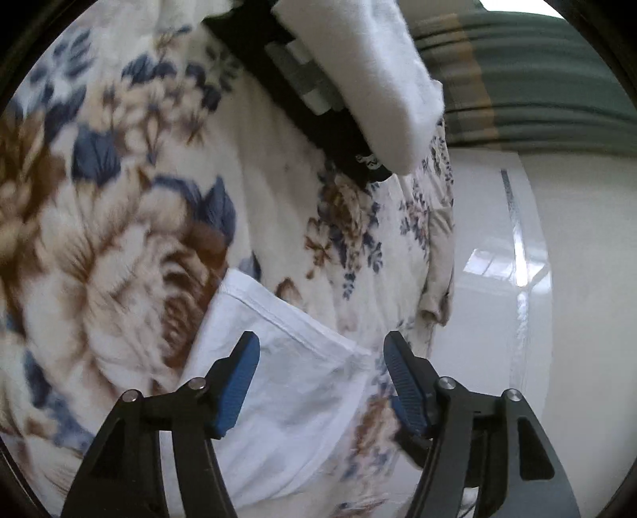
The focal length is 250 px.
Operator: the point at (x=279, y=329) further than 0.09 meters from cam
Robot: yes
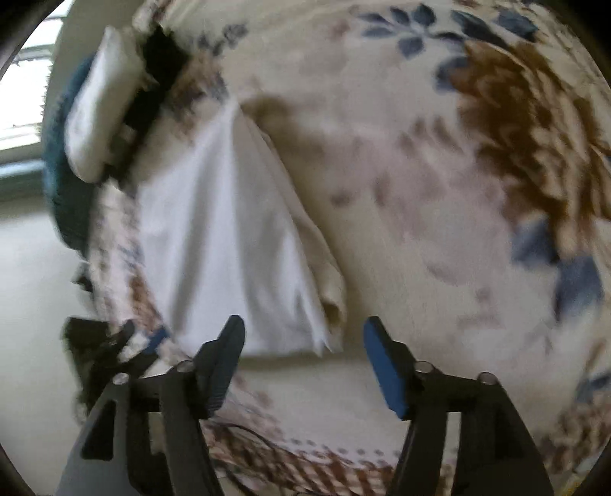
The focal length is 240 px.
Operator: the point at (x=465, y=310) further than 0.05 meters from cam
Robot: yes
